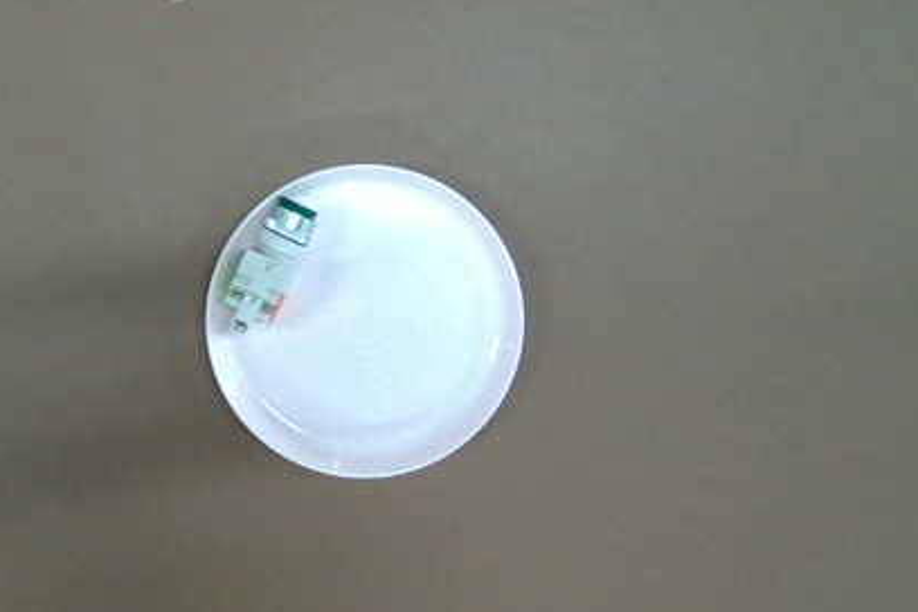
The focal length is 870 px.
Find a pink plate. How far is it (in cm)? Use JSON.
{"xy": [403, 358], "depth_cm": 52.7}
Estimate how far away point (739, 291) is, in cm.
52.6
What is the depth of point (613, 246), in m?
0.520
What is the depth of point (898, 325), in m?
0.532
